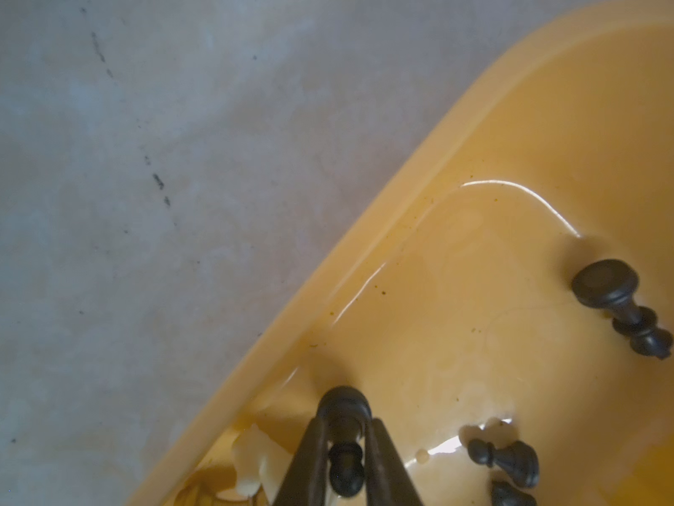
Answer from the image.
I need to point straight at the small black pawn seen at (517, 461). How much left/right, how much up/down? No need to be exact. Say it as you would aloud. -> three inches to the right; one inch down
